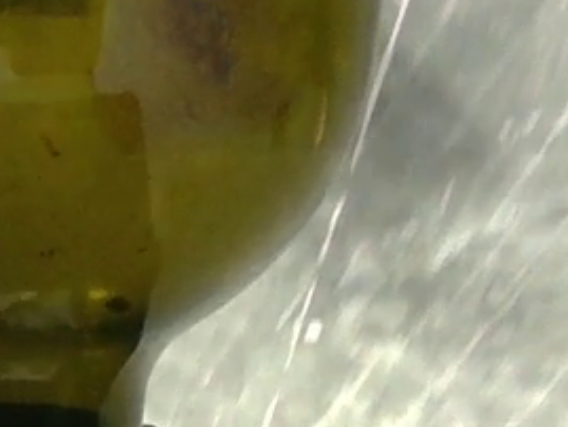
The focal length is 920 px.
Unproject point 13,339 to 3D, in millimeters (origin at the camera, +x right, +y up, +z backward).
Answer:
(-26, -12, -85)

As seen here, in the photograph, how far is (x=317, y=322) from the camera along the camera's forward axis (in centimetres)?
44.2

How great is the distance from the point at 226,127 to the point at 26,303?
25mm

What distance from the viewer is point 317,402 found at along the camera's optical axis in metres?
0.432

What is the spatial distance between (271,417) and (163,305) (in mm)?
369

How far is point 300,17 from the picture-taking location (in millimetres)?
90

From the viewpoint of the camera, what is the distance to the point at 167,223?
8.7cm

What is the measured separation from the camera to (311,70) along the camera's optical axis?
0.093 meters

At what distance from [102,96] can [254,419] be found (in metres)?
0.392

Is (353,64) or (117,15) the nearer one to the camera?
(117,15)

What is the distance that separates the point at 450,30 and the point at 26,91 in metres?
0.364

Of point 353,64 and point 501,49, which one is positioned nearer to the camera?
point 353,64

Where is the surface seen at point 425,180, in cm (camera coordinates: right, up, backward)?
(5.7, 1.3, -41.6)

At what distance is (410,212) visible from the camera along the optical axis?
1.373ft

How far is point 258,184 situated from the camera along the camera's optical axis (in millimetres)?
92

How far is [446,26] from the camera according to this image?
0.426 metres
